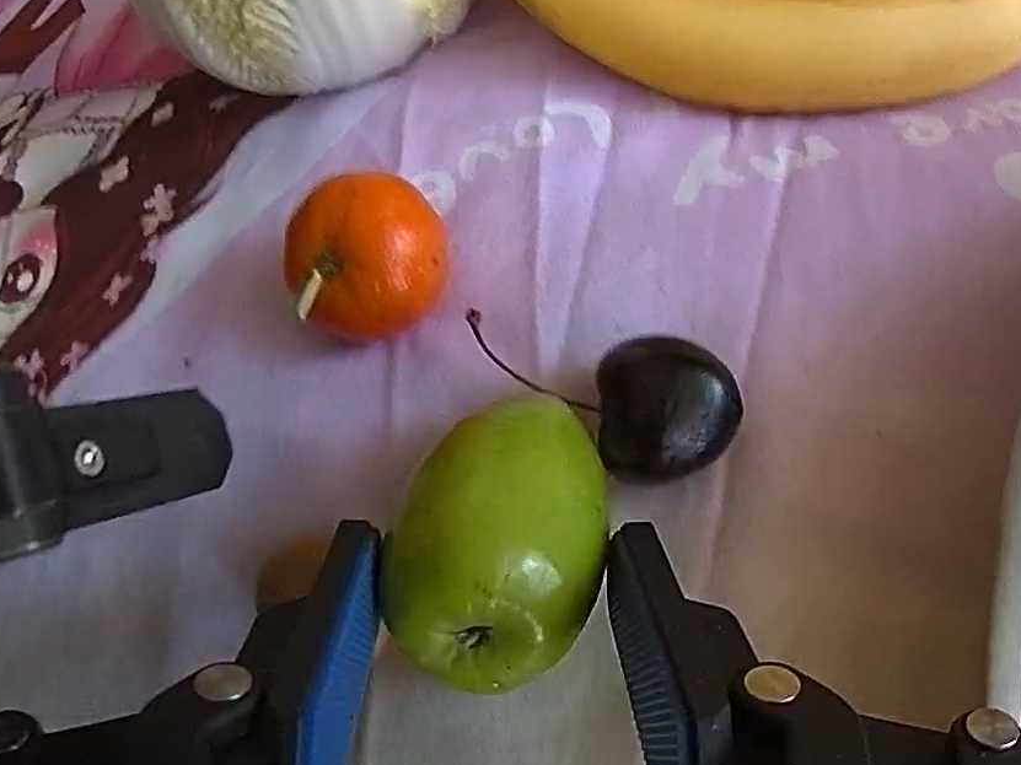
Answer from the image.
- How wide must the gripper open to fit around the green pear-shaped fruit at (489,576)?
- 33 millimetres.
